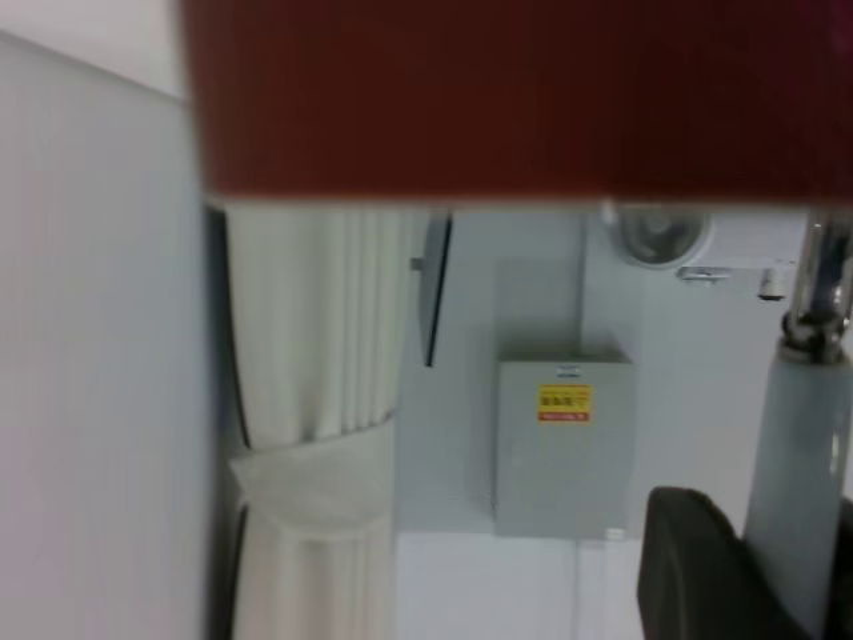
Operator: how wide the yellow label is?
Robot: roughly 19cm
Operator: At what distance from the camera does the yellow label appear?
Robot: I'd estimate 288cm.
